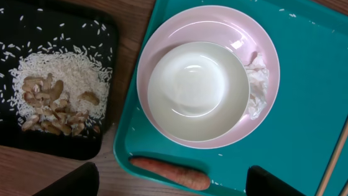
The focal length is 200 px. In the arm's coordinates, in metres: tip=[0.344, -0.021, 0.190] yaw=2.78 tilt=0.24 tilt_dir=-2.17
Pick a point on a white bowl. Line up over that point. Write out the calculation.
White bowl: pixel (198, 91)
Spot straight below the gripper: (165, 96)
Error right in the image: about 0.046 m
Error up in the image: about 0.005 m
Image right, in the arm's axes = (cos(yaw), sin(yaw)) = (cos(2.78), sin(2.78)) = (-0.935, 0.354)
Image up, in the arm's axes = (-sin(yaw), cos(yaw)) = (-0.354, -0.935)
Move = error right * image right + error up * image up = 0.046 * (-0.935, 0.354) + 0.005 * (-0.354, -0.935) = (-0.045, 0.012) m
New position = tip + move = (0.344, -0.021) + (-0.045, 0.012) = (0.299, -0.009) m
Distance to move = sqrt((-0.045)^2 + 0.012^2) = 0.047 m
Lined up before moving (within 0.02 m)? 0.047 >= 0.02, so no
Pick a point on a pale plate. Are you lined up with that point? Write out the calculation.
Pale plate: pixel (160, 40)
Spot straight below the gripper: (165, 96)
Error right in the image: about -0.007 m
Error up in the image: about 0.072 m
Image right, in the arm's axes = (cos(yaw), sin(yaw)) = (cos(2.78), sin(2.78)) = (-0.935, 0.354)
Image up, in the arm's axes = (-sin(yaw), cos(yaw)) = (-0.354, -0.935)
Move = error right * image right + error up * image up = -0.007 * (-0.935, 0.354) + 0.072 * (-0.354, -0.935) = (-0.019, -0.070) m
New position = tip + move = (0.344, -0.021) + (-0.019, -0.070) = (0.325, -0.091) m
Distance to move = sqrt((-0.019)^2 + (-0.070)^2) = 0.073 m
Lined up (within 0.02 m)? 0.073 >= 0.02, so no
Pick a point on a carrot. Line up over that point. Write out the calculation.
Carrot: pixel (169, 172)
Spot straight below the gripper: (165, 96)
Error right in the image: about 0.006 m
Error up in the image: about -0.112 m
Image right, in the arm's axes = (cos(yaw), sin(yaw)) = (cos(2.78), sin(2.78)) = (-0.935, 0.354)
Image up, in the arm's axes = (-sin(yaw), cos(yaw)) = (-0.354, -0.935)
Move = error right * image right + error up * image up = 0.006 * (-0.935, 0.354) + (-0.112) * (-0.354, -0.935) = (0.034, 0.107) m
New position = tip + move = (0.344, -0.021) + (0.034, 0.107) = (0.378, 0.086) m
Distance to move = sqrt(0.034^2 + 0.107^2) = 0.112 m
Lined up before moving (within 0.02 m)? 0.112 >= 0.02, so no
